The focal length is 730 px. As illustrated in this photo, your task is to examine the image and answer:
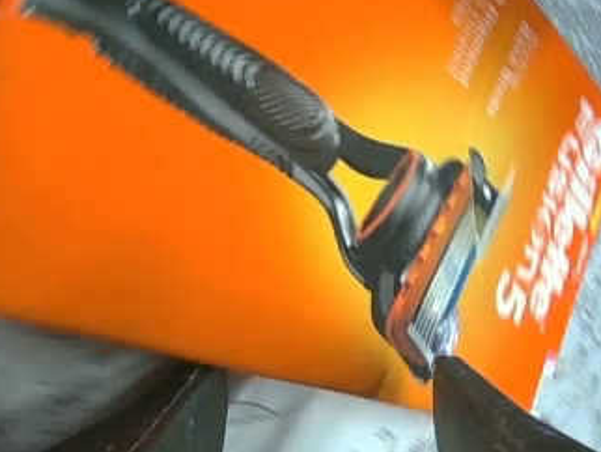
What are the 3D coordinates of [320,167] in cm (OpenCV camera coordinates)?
(0.4, -1.0, 13.0)

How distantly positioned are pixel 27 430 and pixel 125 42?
0.069 meters

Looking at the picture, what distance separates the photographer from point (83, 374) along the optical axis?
132 millimetres

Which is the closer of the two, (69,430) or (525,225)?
(69,430)

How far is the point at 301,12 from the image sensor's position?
12.1cm

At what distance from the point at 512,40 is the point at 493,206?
0.126 ft

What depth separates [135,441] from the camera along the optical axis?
0.094 metres

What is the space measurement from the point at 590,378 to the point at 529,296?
12.4cm

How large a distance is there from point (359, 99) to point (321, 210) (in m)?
0.021

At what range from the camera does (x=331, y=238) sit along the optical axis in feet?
0.444

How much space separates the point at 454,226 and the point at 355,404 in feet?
0.183

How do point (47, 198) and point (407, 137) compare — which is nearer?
point (47, 198)

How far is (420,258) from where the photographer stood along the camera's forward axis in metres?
0.157

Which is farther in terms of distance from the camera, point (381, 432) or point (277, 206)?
point (381, 432)

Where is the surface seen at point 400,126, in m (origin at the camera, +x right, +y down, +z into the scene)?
(0.020, -0.019, 0.144)

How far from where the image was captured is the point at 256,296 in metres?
0.124

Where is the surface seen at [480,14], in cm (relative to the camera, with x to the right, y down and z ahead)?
(3.8, -4.4, 15.6)

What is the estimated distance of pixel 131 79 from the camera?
10.2cm

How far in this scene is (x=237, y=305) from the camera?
0.121m

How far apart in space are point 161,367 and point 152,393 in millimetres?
27

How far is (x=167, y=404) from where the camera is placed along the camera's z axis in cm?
11.0

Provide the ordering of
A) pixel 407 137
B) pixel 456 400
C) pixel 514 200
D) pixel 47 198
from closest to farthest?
1. pixel 47 198
2. pixel 456 400
3. pixel 407 137
4. pixel 514 200

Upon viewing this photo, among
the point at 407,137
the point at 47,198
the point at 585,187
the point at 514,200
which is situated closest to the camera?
the point at 47,198
